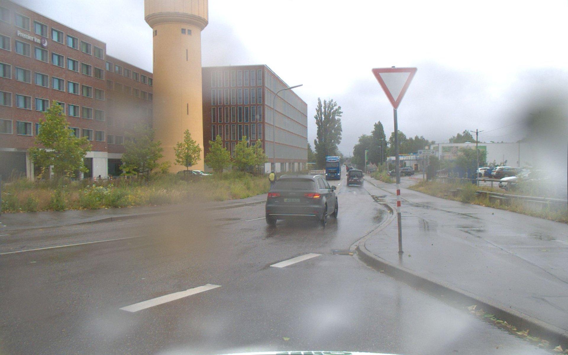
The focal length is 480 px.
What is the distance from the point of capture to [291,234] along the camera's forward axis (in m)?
11.3

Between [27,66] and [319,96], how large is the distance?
195ft

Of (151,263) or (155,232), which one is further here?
(155,232)

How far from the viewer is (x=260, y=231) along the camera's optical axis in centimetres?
1213

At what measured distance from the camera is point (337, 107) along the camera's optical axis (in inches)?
348

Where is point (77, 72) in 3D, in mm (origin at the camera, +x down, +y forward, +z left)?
(-13644, 67244, 29768)

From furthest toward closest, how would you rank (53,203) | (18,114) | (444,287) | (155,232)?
(18,114)
(53,203)
(155,232)
(444,287)

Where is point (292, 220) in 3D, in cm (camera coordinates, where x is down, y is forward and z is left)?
(119, 1291, -10)

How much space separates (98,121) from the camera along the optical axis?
7244 centimetres

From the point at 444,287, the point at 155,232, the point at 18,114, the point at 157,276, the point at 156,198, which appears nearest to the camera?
the point at 444,287

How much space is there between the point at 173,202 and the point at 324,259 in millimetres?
14437

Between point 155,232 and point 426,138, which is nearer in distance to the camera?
point 426,138

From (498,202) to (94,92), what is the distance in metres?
65.9

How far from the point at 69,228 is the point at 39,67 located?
55.1m

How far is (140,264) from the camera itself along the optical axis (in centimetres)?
764

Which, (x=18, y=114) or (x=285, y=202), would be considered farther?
(x=18, y=114)

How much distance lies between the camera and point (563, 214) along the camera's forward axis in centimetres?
1325

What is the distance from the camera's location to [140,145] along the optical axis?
127 ft

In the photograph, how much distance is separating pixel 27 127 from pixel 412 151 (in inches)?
1784

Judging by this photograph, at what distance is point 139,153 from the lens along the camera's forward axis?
36.8 metres

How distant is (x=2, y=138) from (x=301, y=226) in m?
52.2

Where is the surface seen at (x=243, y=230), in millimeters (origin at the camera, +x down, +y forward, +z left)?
(1404, 12607, 1190)

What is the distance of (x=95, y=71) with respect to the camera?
7129 cm
